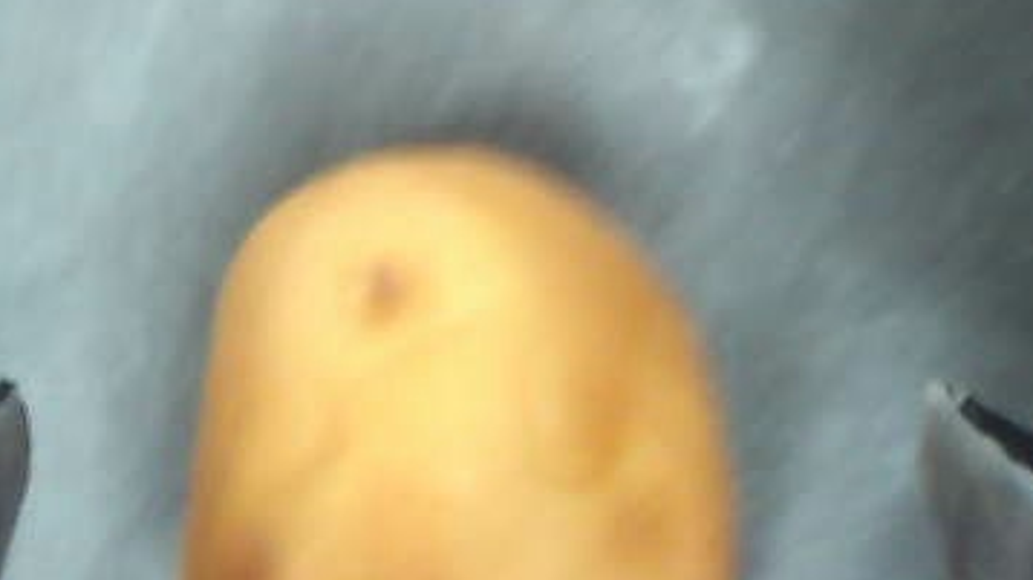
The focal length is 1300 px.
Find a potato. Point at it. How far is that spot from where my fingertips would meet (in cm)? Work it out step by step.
Where the fingertips would meet: at (509, 478), depth ≈ 12.3 cm
Potato: at (460, 558), depth ≈ 12.3 cm
Forward = object depth − fingertip depth = 12.3 − 12.3 = 0.0 cm
Right of the fingertips ≈ -0.5 cm
Down from the fingertips ≈ 0.7 cm
Distance = √(forward² + right² + down²) = √(0.0² + (-0.5)² + 0.7²) = 0.9 cm
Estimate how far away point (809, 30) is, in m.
0.19
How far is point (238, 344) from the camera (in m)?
0.15
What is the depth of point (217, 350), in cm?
15.6
